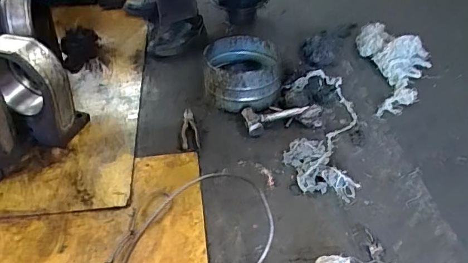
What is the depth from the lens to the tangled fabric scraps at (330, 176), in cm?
119.0
